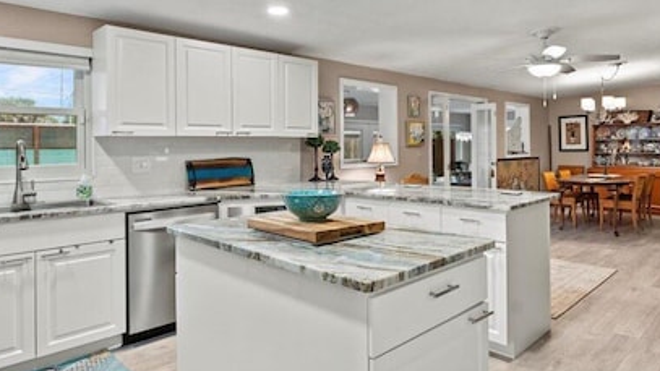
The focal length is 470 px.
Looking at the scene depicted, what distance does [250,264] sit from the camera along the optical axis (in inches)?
69.7

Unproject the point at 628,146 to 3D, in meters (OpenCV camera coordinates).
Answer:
(5.46, -0.70, 7.93)

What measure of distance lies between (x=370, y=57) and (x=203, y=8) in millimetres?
2136

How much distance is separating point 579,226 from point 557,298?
353 centimetres

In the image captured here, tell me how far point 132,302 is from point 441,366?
2.47m

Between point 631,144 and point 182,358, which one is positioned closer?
point 182,358

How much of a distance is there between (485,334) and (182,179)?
10.6 feet

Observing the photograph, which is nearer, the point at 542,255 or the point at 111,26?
the point at 542,255

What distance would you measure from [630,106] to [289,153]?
6608 mm

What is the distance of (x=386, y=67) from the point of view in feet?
18.7

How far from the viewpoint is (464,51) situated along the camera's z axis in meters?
4.75

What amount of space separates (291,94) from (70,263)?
228cm

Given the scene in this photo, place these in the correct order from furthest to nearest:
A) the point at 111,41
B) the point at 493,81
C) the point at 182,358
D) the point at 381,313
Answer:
the point at 493,81, the point at 111,41, the point at 182,358, the point at 381,313

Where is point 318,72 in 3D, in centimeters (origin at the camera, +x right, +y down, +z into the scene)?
(-10, -123, 506)

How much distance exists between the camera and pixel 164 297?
3.47 metres

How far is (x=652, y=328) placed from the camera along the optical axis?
119 inches

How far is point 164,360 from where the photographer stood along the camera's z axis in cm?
312

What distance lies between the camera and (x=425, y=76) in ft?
20.9

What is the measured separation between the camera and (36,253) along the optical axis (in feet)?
9.88

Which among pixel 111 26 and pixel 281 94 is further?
pixel 281 94

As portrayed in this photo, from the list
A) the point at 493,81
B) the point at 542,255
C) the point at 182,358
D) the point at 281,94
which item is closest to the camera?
the point at 182,358

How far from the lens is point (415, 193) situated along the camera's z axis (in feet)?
11.3

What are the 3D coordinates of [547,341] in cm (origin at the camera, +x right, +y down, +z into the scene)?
(140, 100, 295)
